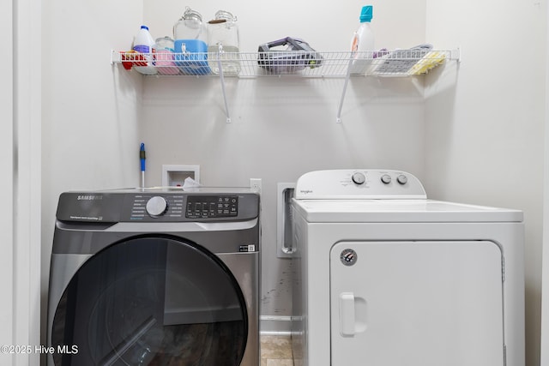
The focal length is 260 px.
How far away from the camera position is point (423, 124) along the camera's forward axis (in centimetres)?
153

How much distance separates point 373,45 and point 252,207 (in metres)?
1.05

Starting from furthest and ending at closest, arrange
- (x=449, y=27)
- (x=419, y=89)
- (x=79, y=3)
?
(x=419, y=89) → (x=449, y=27) → (x=79, y=3)

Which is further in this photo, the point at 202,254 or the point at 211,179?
the point at 211,179

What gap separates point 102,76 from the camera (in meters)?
1.20

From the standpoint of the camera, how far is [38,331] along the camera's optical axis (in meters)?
0.81

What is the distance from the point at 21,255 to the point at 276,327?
4.04ft

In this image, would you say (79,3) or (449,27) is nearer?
(79,3)

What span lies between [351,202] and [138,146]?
125 cm

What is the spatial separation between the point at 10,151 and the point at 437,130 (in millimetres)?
1749

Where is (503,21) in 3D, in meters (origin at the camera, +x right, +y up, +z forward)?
(0.83, 0.59, 0.94)

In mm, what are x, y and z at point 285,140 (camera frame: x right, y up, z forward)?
(64, 255, 1547)

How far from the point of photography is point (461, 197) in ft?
3.89

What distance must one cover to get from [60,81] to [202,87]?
28.5 inches

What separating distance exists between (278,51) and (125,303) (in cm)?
122

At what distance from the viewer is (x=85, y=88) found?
1091 mm

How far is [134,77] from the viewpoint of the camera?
1.47 meters

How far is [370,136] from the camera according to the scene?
154 centimetres

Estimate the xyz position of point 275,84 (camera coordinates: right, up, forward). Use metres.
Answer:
(0.01, 0.58, 1.54)

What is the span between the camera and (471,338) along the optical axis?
0.71 meters

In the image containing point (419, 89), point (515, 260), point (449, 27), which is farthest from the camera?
point (419, 89)

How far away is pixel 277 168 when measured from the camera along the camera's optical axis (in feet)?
5.08

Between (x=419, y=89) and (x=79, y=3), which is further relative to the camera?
(x=419, y=89)
